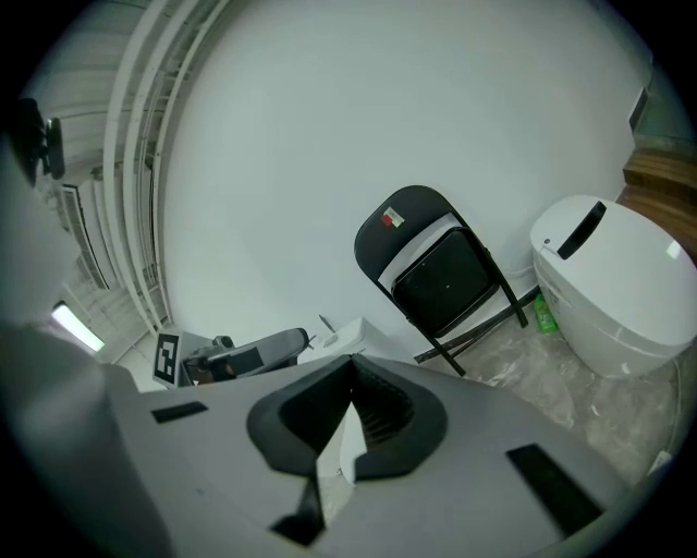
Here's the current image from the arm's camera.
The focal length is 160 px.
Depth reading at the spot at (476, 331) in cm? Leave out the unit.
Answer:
85.6
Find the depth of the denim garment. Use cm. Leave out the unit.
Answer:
Not in this picture.
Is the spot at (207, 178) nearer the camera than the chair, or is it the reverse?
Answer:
chair
